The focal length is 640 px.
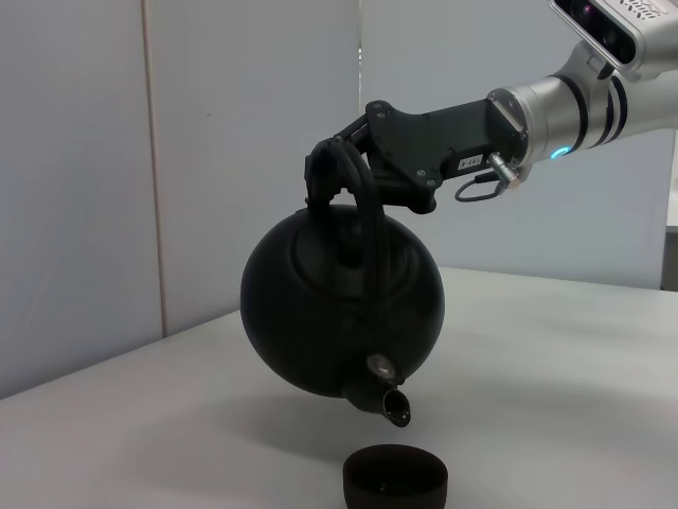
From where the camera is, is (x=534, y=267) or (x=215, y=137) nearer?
(x=215, y=137)

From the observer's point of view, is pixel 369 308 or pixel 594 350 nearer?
pixel 369 308

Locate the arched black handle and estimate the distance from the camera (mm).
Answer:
(361, 196), 332 mm

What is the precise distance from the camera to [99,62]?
0.527 meters

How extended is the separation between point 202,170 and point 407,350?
14.14 inches

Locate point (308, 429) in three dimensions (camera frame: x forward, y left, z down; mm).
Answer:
(421, 15, 113)

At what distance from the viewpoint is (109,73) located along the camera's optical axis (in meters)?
0.537

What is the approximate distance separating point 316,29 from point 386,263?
1.770ft

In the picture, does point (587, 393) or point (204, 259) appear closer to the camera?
point (587, 393)

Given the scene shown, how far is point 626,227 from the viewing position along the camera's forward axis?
2.559 ft

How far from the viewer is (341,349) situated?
1.137ft

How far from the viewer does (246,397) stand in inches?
18.70

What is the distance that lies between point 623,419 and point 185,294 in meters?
0.401

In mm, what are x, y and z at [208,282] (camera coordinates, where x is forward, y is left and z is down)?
(664, 127, 26)

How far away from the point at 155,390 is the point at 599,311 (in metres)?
0.456

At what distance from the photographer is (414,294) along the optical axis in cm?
35.8

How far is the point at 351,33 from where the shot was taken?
2.857 feet

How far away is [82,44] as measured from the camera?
512 millimetres
